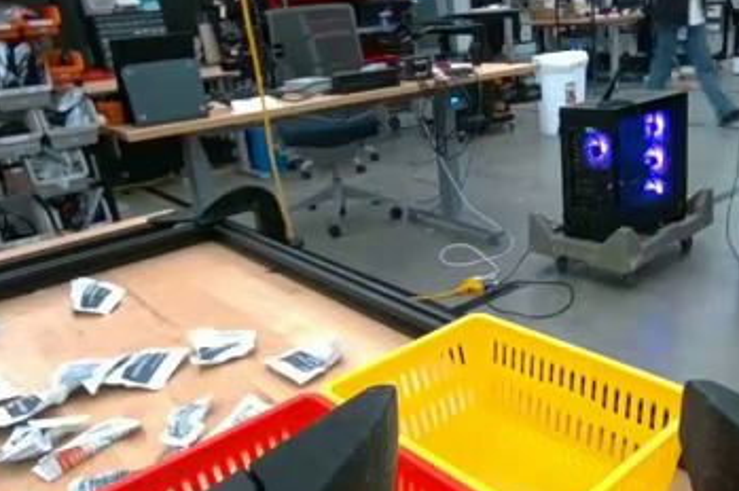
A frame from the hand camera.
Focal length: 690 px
The horizontal and vertical correction to target the white printed packet at column 113, row 428 is 230 millimeters to the left and 169 millimeters down.
Aiming the tool tip at the yellow bin at column 536, row 417 without moving forward requires 26 millimeters to the right and 140 millimeters down.
Along the gripper's pointing direction, the yellow bin at column 536, row 417 lies ahead of the fingertips by 232 millimeters.
